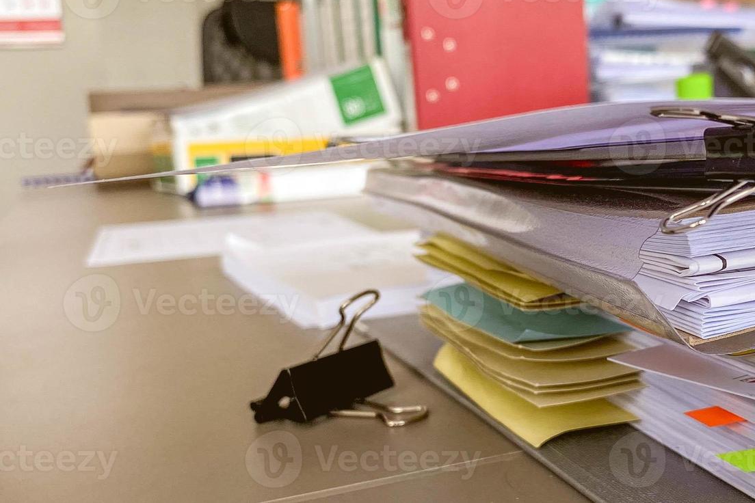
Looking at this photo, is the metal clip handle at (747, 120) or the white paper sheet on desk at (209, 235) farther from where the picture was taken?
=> white paper sheet on desk
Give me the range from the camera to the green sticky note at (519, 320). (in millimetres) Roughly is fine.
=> 413
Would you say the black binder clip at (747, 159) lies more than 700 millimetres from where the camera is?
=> No.
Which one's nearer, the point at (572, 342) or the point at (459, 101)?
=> point at (572, 342)
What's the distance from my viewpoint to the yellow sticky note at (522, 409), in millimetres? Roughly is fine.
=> 394
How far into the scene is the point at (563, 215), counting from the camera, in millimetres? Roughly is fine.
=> 373
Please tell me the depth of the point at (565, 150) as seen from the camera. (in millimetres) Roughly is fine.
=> 376
